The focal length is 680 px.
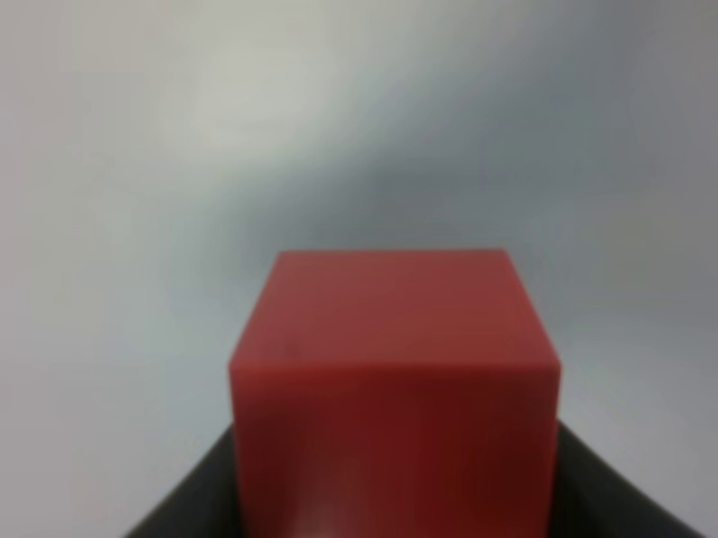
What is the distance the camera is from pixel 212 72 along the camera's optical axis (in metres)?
0.145

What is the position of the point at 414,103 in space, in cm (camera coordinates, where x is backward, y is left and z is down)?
(-14.5, -1.1, -3.5)

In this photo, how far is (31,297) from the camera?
16.4 centimetres

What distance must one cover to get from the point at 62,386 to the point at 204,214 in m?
0.059

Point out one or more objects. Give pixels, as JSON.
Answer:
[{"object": "small matte red cube", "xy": [393, 371]}]

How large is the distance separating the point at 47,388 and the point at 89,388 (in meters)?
0.010

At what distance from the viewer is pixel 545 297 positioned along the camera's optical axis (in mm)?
159

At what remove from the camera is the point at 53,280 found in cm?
16.2

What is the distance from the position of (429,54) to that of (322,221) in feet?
0.140

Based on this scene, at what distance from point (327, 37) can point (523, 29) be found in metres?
0.040

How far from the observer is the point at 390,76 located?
14.4 cm

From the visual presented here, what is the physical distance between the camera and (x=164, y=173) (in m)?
0.153

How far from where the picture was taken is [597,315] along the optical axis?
0.526 ft

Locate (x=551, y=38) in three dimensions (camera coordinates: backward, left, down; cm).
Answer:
(-14.0, -3.9, -4.7)

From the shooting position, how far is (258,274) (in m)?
0.160
